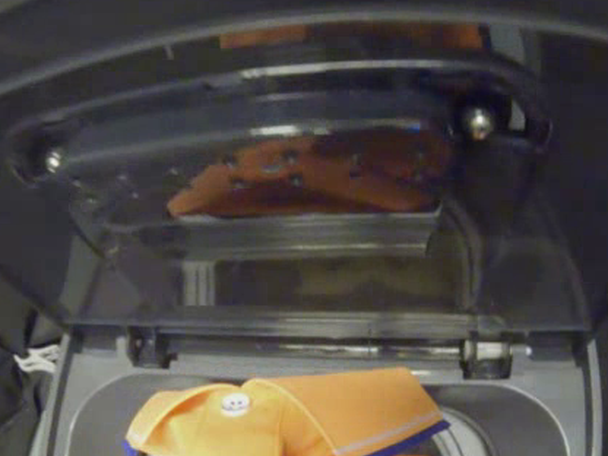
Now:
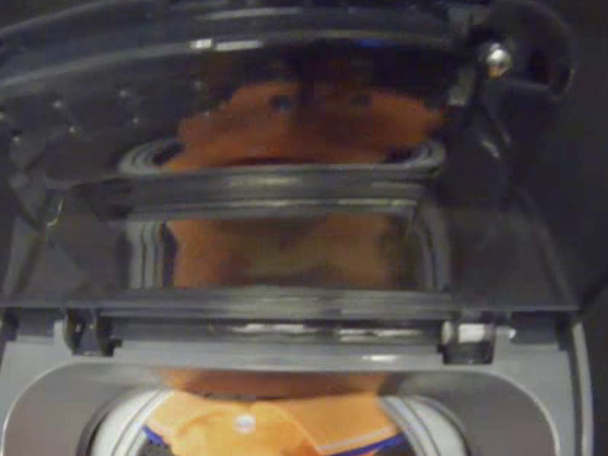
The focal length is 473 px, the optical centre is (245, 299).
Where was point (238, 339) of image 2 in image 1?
[281, 355]
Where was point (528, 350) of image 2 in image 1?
[544, 366]
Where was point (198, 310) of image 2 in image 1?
[245, 329]
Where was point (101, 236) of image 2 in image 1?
[159, 265]
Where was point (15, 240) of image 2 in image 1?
[74, 257]
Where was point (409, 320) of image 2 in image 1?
[435, 339]
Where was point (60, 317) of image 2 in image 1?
[122, 333]
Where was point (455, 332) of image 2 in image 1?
[474, 350]
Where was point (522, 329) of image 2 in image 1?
[539, 347]
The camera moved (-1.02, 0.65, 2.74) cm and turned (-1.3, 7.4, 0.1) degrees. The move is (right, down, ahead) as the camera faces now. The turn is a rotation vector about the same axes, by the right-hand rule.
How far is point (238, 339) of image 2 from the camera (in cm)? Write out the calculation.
In image 1: (281, 355)
Lens distortion: too large to triangulate
Estimated depth ~ 24.3 cm
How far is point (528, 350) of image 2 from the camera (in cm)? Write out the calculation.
In image 1: (544, 366)
Lens distortion: too large to triangulate
Estimated depth ~ 19.7 cm
